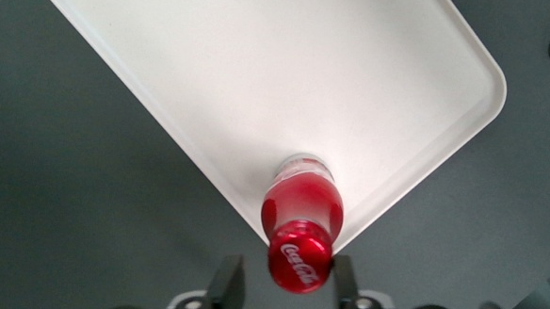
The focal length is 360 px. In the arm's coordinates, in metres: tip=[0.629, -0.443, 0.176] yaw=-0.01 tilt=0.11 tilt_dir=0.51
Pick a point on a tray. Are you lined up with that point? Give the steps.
Tray: at (235, 45)
Spot straight below the gripper: (282, 274)
Offset right in the image: about -0.031 m
Offset up in the image: about 0.130 m
Image right, in the arm's axes = (cos(yaw), sin(yaw)) = (cos(-0.01), sin(-0.01)) = (1.000, -0.010)
Image up, in the arm's axes = (-sin(yaw), cos(yaw)) = (0.010, 1.000)
Move = offset right * image right + offset up * image up = -0.031 * (1.000, -0.010) + 0.130 * (0.010, 1.000) = (-0.030, 0.130) m
Target = tip + move = (0.629, -0.443) + (-0.030, 0.130) = (0.599, -0.313) m
Length of the move = sqrt((-0.030)^2 + 0.130^2) = 0.133 m
Lined up (within 0.02 m)? 0.133 >= 0.02, so no
